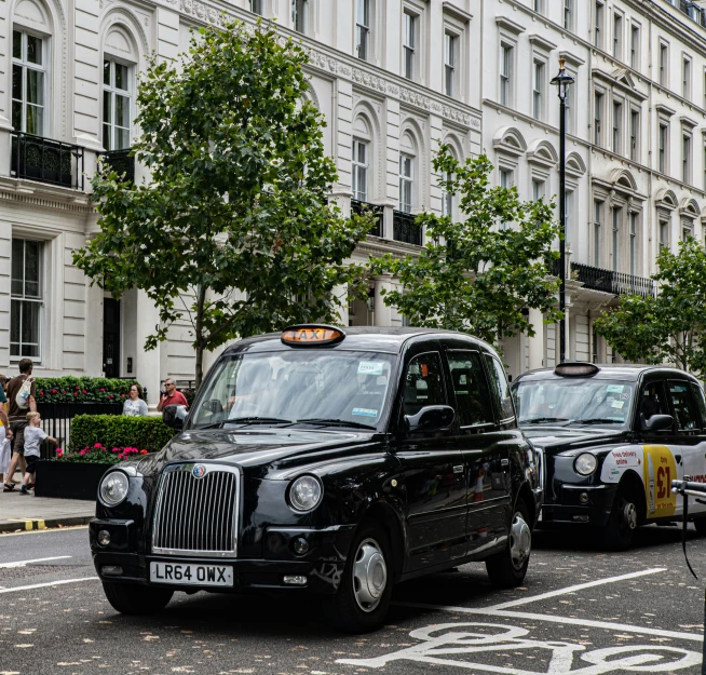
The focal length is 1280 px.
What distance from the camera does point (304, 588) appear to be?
7355 mm

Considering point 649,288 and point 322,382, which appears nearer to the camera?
point 322,382

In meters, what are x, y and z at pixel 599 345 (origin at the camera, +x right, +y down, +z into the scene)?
(9.71, 0.30, 50.53)

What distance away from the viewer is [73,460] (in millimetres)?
18812

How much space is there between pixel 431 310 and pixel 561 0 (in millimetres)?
23109

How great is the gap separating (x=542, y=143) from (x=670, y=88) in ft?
51.1

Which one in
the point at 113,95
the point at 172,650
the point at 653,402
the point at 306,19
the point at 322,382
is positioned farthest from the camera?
the point at 306,19

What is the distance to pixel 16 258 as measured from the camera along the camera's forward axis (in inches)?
992

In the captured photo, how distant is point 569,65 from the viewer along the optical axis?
4762 centimetres

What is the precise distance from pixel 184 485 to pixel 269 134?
13266 millimetres

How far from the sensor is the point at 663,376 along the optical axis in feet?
47.0

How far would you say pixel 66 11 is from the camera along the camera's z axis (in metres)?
26.0

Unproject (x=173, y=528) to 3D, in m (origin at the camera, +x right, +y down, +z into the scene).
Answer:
(-1.07, 1.14, 7.65)

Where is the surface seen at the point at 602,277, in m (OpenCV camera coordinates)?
(9.52, -2.30, 48.91)

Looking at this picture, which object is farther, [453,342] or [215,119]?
[215,119]

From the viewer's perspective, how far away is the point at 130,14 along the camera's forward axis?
91.0 ft

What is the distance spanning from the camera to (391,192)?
3619 cm

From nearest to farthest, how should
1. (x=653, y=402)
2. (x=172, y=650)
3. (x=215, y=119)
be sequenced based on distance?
(x=172, y=650)
(x=653, y=402)
(x=215, y=119)

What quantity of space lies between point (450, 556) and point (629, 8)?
47818 millimetres

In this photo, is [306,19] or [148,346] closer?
[148,346]

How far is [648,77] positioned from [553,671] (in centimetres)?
5108

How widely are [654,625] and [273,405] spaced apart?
9.56 ft

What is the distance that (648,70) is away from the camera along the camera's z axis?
55.2 metres
